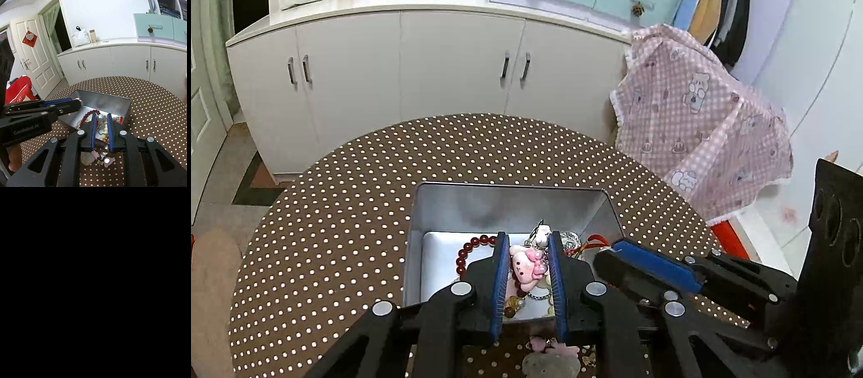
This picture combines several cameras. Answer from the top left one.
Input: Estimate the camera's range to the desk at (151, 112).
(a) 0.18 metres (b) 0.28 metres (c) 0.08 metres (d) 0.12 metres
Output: (a) 0.18 metres
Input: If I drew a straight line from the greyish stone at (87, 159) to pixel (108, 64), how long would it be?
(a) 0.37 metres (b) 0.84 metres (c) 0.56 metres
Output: (b) 0.84 metres
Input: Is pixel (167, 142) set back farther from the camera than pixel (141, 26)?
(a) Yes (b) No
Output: (b) No
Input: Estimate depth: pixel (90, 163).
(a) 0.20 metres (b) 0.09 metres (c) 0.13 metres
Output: (c) 0.13 metres
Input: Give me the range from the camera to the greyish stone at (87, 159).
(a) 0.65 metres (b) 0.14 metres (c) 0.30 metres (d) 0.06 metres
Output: (b) 0.14 metres
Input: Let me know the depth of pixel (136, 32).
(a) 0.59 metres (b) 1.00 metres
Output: (a) 0.59 metres
